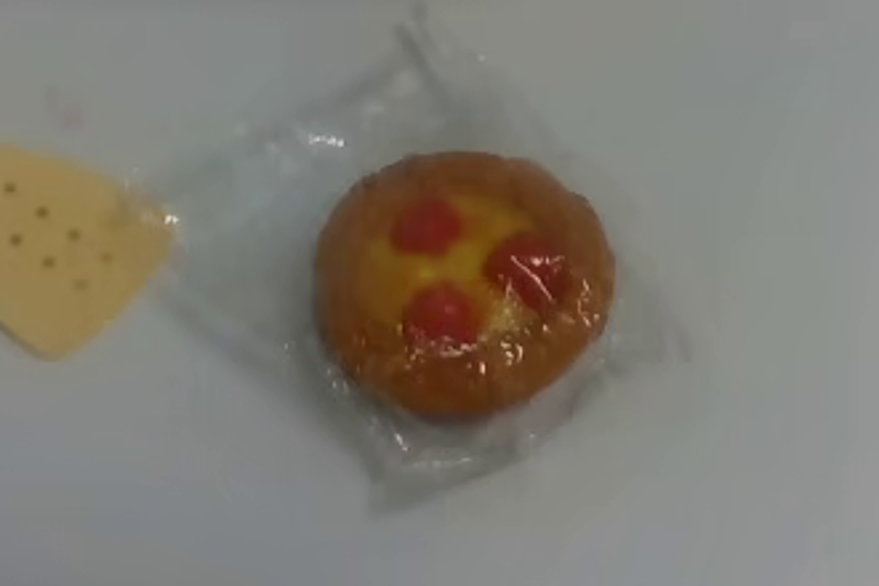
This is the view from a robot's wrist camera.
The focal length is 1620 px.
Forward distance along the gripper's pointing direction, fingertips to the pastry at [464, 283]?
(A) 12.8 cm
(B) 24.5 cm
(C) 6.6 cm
(B) 24.5 cm

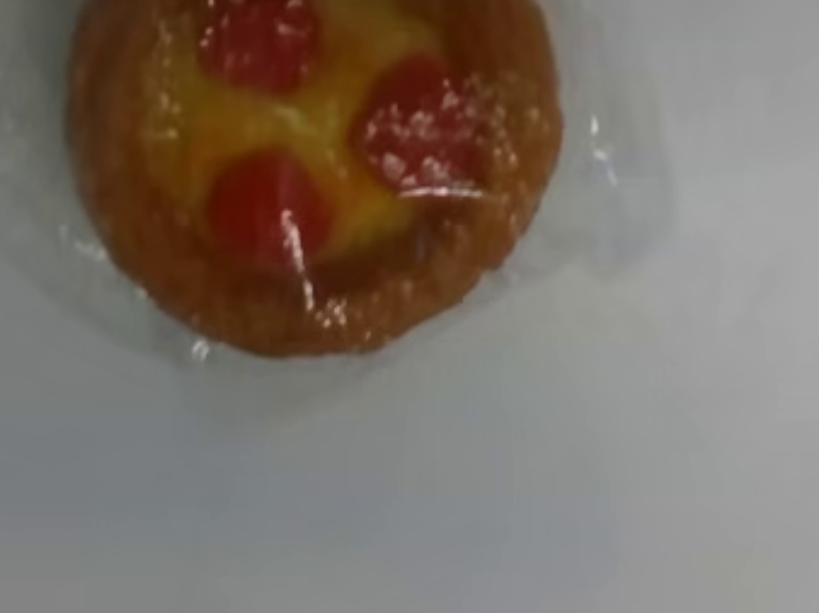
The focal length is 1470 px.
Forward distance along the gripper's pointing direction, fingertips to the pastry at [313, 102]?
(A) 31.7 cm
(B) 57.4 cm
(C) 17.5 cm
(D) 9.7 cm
(D) 9.7 cm

